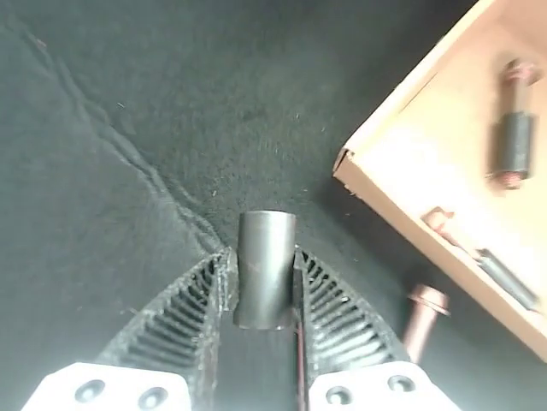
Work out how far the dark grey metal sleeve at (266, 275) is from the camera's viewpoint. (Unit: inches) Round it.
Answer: Approximately 5 in
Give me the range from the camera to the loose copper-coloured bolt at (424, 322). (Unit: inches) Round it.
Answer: Approximately 8 in
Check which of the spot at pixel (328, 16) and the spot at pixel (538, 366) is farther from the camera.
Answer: The spot at pixel (328, 16)
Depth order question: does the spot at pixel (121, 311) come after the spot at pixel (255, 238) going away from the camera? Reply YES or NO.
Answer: YES
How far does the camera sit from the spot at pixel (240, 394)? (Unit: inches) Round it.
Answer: Approximately 9 in
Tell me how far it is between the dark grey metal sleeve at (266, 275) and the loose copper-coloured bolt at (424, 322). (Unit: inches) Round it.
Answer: Approximately 5 in
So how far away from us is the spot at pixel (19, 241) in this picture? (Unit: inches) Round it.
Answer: Approximately 9 in
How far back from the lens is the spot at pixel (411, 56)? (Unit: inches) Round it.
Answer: Approximately 10 in
